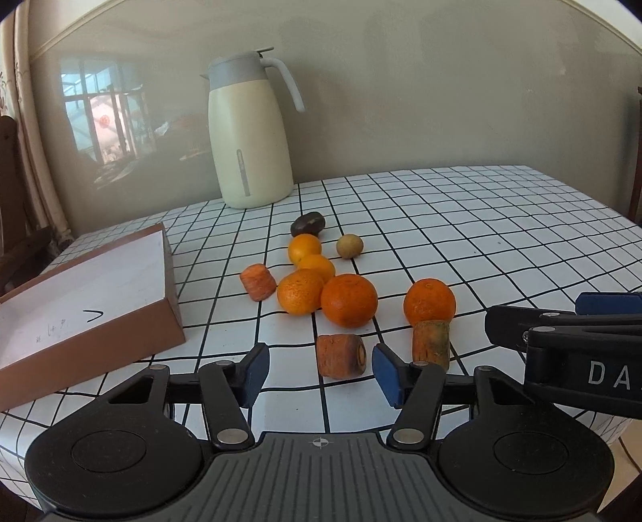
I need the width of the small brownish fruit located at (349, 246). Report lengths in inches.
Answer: 1.1 in.
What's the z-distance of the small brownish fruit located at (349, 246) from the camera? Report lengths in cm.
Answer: 29.7 cm.
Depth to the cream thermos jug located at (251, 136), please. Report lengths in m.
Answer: 0.420 m.
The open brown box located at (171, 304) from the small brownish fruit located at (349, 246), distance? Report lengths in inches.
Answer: 6.9 in.
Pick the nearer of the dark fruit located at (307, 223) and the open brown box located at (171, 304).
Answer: The open brown box.
